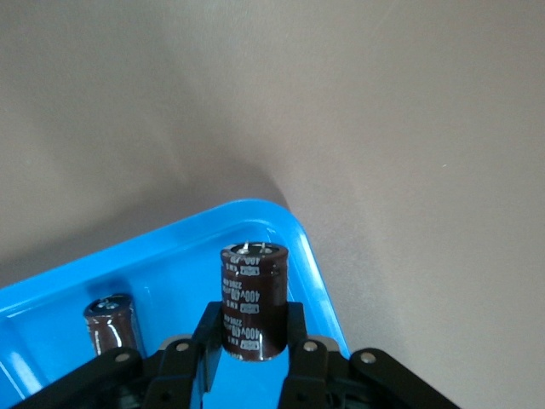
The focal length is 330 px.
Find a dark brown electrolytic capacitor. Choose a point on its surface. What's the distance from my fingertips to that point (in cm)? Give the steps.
Where the fingertips would meet: at (254, 332), depth: about 16.4 cm
Dark brown electrolytic capacitor: at (254, 267), depth: about 13.3 cm
Ahead = object depth - fingertip depth = 13.3 - 16.4 = -3.1 cm
Right of the fingertips: about 0.2 cm
Down from the fingertips: about -3.8 cm
Straight-line distance = sqrt(ahead^2 + right^2 + down^2) = sqrt((-3.1)^2 + 0.2^2 + (-3.8)^2) = 4.9 cm
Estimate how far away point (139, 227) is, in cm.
22.1
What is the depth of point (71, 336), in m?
0.23
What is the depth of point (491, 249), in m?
0.24
